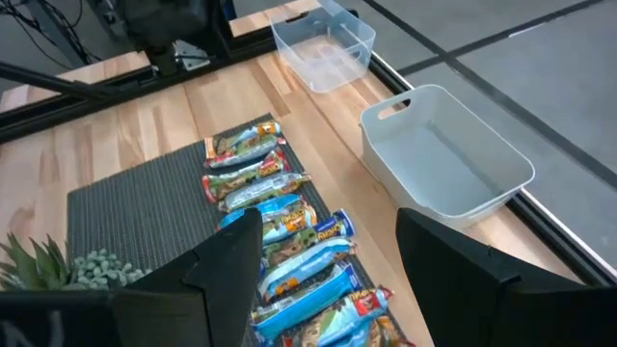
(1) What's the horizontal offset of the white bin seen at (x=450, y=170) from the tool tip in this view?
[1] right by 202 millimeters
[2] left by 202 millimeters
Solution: 1
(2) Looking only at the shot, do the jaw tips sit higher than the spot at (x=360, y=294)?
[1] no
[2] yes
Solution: 2
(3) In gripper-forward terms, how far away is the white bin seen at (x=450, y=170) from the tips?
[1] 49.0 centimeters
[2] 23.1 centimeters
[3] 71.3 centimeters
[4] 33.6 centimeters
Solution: 4
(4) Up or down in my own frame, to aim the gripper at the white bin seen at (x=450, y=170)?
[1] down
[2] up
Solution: 1
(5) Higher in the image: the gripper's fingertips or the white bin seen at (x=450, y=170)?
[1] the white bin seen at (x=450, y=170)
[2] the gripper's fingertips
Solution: 1
